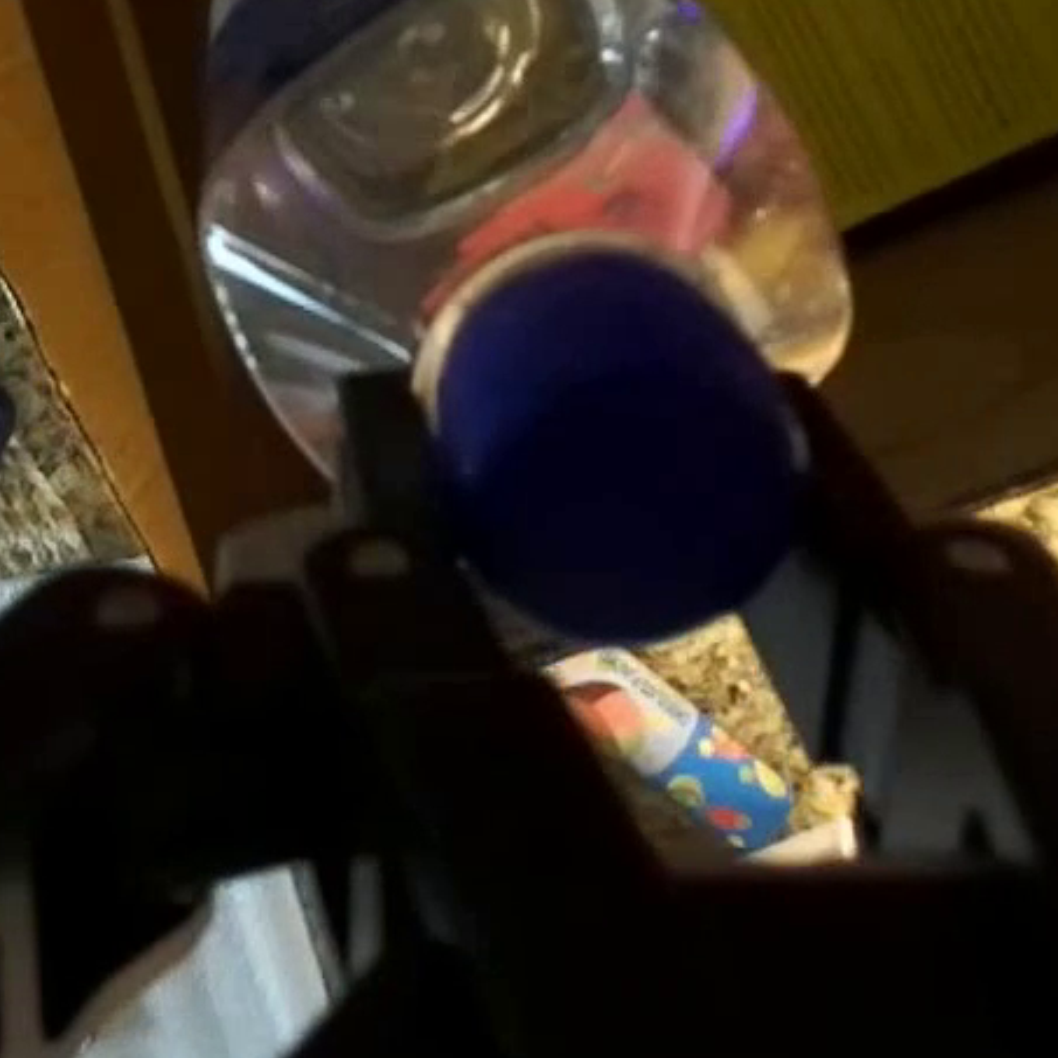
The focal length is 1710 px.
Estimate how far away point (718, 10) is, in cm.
57.0
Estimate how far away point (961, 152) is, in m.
0.567
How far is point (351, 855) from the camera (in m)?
0.113
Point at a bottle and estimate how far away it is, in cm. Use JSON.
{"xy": [489, 106], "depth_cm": 19.7}
